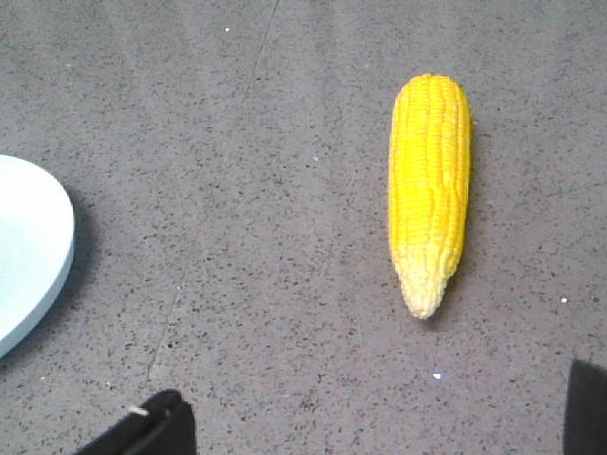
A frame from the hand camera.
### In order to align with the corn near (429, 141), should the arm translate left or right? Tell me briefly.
Hmm, right.

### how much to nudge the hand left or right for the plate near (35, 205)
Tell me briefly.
21.7 centimeters left, approximately.

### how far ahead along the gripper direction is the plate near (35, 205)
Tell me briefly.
Close to 25.8 centimeters.

